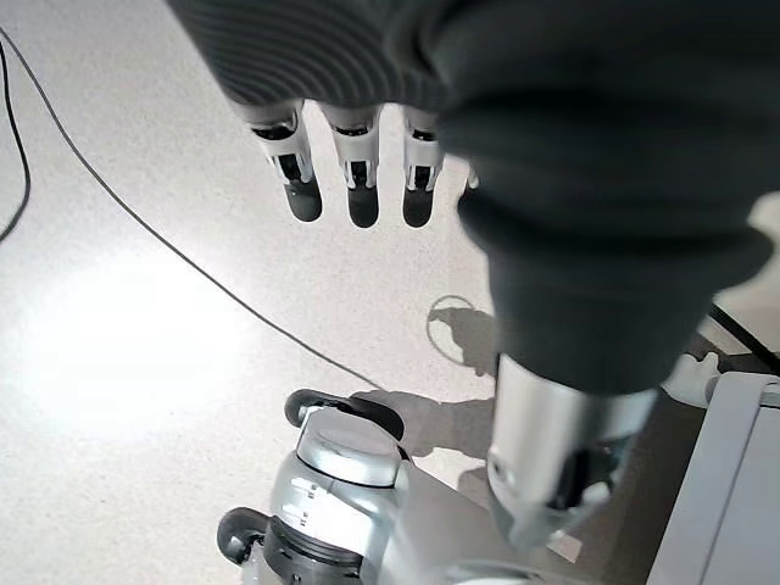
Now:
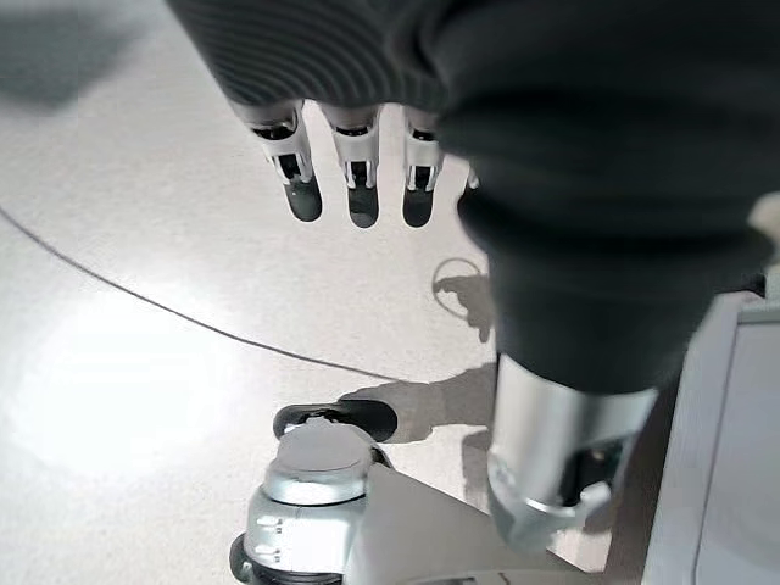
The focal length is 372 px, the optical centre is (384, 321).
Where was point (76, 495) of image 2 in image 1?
[85, 435]
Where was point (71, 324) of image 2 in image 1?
[118, 272]
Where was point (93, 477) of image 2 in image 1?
[105, 421]
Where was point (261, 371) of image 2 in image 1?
[284, 353]
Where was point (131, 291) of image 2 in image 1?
[180, 253]
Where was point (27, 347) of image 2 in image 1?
[72, 284]
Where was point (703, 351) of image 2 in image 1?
[720, 426]
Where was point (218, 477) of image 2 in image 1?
[223, 447]
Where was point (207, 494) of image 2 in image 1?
[209, 461]
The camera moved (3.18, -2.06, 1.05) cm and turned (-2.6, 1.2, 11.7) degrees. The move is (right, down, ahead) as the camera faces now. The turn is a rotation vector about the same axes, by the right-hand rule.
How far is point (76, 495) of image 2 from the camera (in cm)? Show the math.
Match in image 1: (85, 435)
Lens distortion: small
With the camera's turn undone = (85, 435) rotated by (2.6, -1.2, -11.7) degrees = (105, 477)
Parallax in x = 105 - 76 = 29 px
Pixels from centre = 105 - 384 = -279 px
Depth = (focal length × move right - pixels from centre × move ahead) / parallax = (372 × 3.18 - (-279) × 1.05) / 29 = (1182.96 - (-292.95)) / 29 = 1475.91 / 29 = 50.9 cm
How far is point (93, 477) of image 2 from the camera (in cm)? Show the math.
Match in image 1: (105, 421)
Lens distortion: small
With the camera's turn undone = (105, 421) rotated by (2.6, -1.2, -11.7) degrees = (121, 460)
Parallax in x = 121 - 93 = 28 px
Pixels from centre = 121 - 384 = -263 px
Depth = (focal length × move right - pixels from centre × move ahead) / parallax = (372 × 3.18 - (-263) × 1.05) / 28 = (1182.96 - (-276.15)) / 28 = 1459.11 / 28 = 52.1 cm
